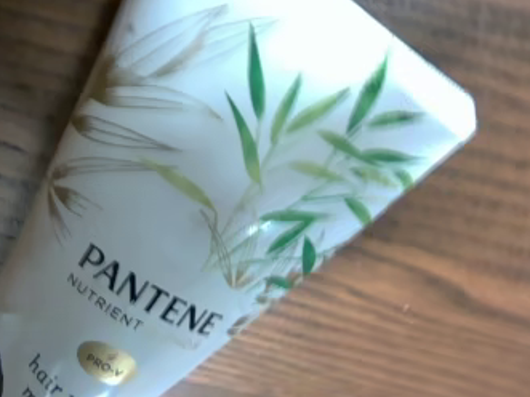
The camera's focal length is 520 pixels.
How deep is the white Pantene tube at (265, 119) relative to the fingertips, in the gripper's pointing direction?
Looks like 25mm.
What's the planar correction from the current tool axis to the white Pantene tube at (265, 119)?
Move 2mm to the right and 38mm up.
